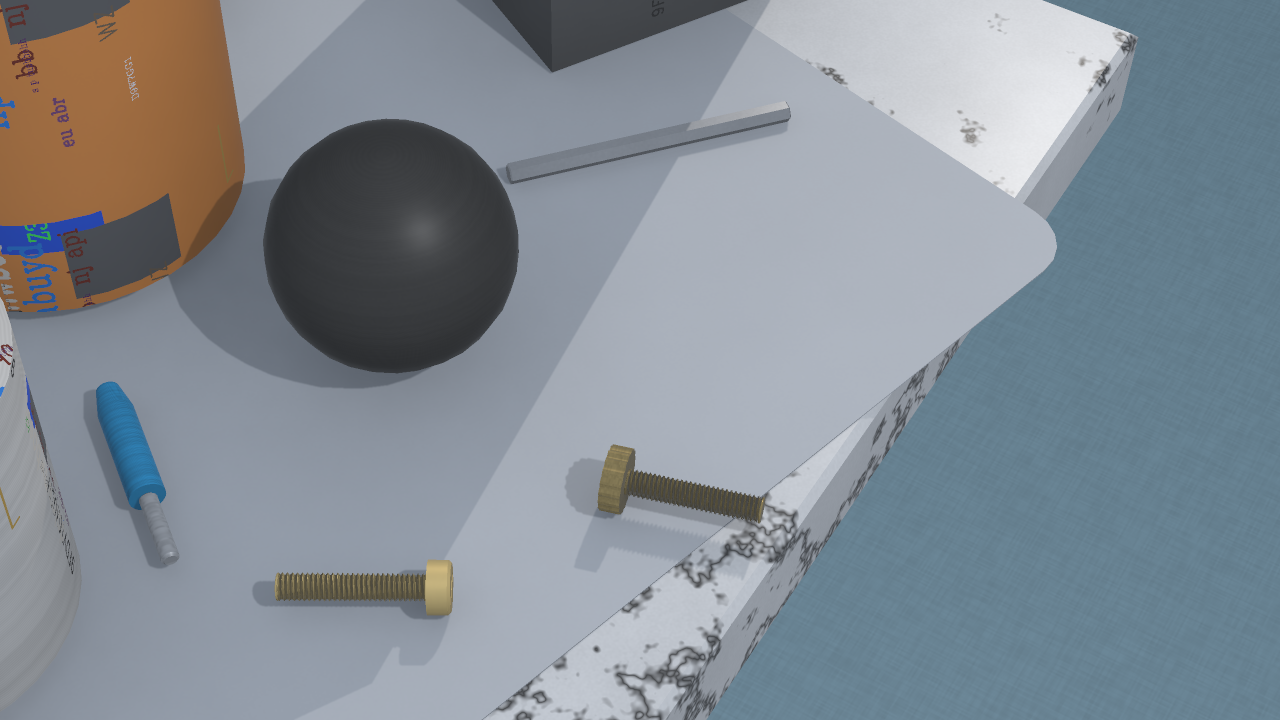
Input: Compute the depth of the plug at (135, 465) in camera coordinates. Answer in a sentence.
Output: Its depth is about 46.2 cm.
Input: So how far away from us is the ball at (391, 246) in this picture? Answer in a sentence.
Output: I'd say 45.0 cm.
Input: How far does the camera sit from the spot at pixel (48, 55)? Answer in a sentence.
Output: That's 44.0 cm.
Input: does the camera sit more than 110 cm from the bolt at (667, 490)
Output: no
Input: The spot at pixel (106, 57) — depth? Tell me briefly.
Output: Estimated at 44.9 cm.
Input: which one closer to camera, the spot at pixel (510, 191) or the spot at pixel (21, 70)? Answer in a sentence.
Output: That would be the spot at pixel (21, 70).
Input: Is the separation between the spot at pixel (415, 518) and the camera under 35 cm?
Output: no
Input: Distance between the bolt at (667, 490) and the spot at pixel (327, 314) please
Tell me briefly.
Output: Approximately 8.1 cm.
